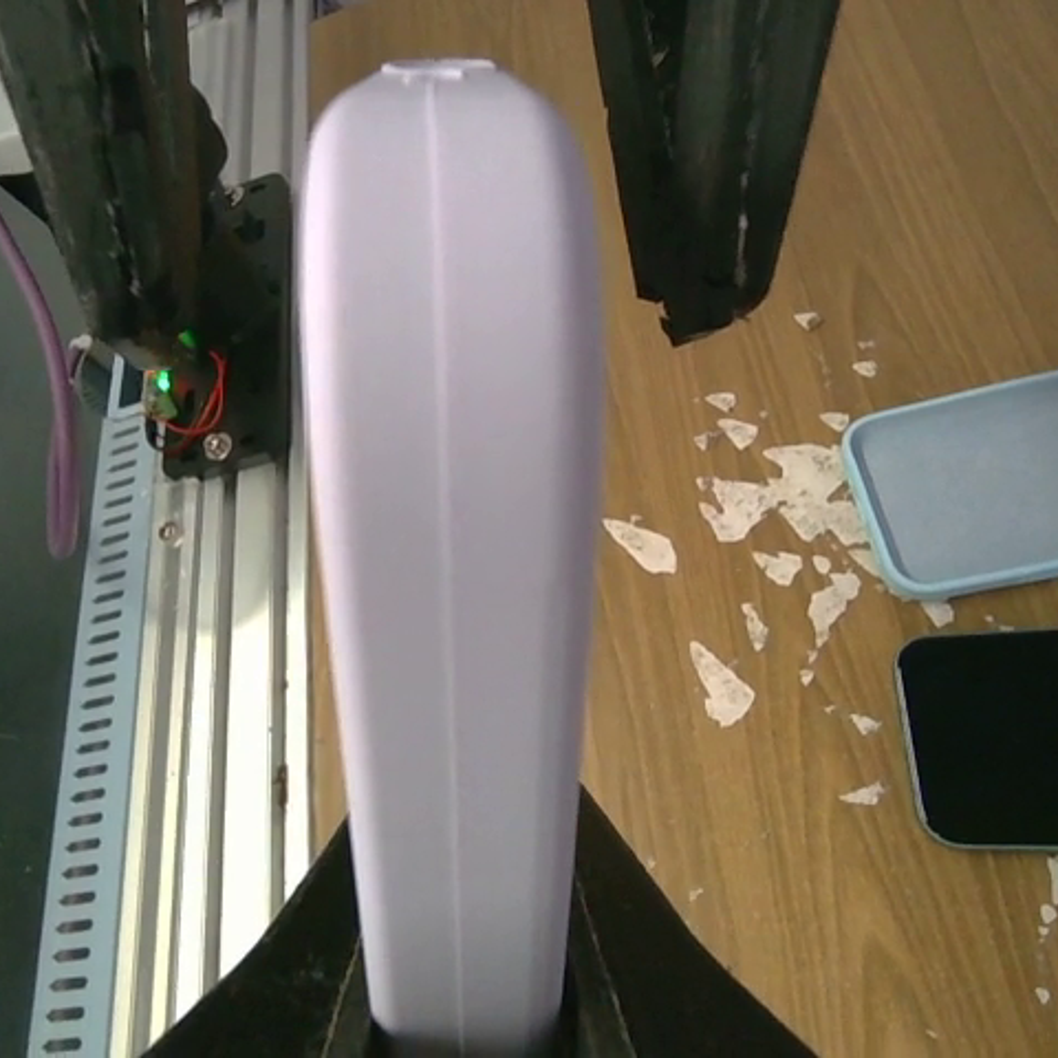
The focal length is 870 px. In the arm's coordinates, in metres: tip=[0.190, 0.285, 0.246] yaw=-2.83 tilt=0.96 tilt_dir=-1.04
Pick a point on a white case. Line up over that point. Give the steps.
White case: pixel (448, 252)
Spot straight below the gripper: (680, 919)
Error right in the picture ≈ 0.021 m, after correcting for the viewing angle (in raw pixels, the point is left of the landing spot)
Error up in the picture ≈ 0.013 m
Picture right, in the arm's axes = (cos(yaw), sin(yaw)) = (cos(-2.83), sin(-2.83)) = (-0.952, -0.307)
Picture up, in the arm's axes = (-sin(yaw), cos(yaw)) = (0.307, -0.952)
Move = error right × picture right + error up × picture up = 0.021 × (-0.952, -0.307) + 0.013 × (0.307, -0.952) = (-0.016, -0.019) m
Target = tip + move = (0.190, 0.285) + (-0.016, -0.019) = (0.174, 0.266) m
Length of the move = √((-0.016)² + (-0.019)²) = 0.025 m
Lined up before the move (within 0.02 m)? 0.025 ≥ 0.02, so no
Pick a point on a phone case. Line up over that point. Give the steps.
Phone case: pixel (1030, 479)
Spot straight below the gripper: (680, 919)
Error right in the picture ≈ 0.144 m
Error up in the picture ≈ 0.143 m
Picture right, in the arm's axes = (cos(yaw), sin(yaw)) = (cos(-2.83), sin(-2.83)) = (-0.952, -0.307)
Picture up, in the arm's axes = (-sin(yaw), cos(yaw)) = (0.307, -0.952)
Move = error right × picture right + error up × picture up = 0.144 × (-0.952, -0.307) + 0.143 × (0.307, -0.952) = (-0.093, -0.180) m
Target = tip + move = (0.190, 0.285) + (-0.093, -0.180) = (0.097, 0.105) m
Length of the move = √((-0.093)² + (-0.180)²) = 0.203 m
Lined up before the move (within 0.02 m)? 0.203 ≥ 0.02, so no
